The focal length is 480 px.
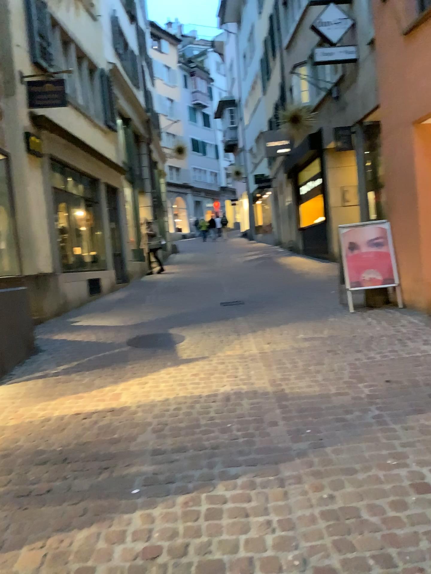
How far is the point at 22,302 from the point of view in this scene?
192 inches

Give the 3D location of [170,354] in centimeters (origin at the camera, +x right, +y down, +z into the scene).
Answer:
(-46, 76, 495)

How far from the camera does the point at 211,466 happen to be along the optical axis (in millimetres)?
2633

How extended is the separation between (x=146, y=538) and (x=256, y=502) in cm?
54

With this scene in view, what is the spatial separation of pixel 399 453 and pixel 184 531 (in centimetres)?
126

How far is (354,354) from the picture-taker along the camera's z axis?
14.4 ft

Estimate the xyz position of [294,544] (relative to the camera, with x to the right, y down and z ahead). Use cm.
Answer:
(33, 109, 196)

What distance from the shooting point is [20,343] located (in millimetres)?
4836

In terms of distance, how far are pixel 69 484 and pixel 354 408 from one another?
6.14 feet

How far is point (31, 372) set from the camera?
14.8 feet

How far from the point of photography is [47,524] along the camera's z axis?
2.21m

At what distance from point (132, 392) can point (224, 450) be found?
1.31 meters

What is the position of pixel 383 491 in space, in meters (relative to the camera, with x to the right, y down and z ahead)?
(0.80, 1.00, 2.26)

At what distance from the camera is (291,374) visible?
405 cm

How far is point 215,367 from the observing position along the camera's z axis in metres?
4.41

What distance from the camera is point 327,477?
2.43 metres

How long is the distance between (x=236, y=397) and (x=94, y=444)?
44.5 inches
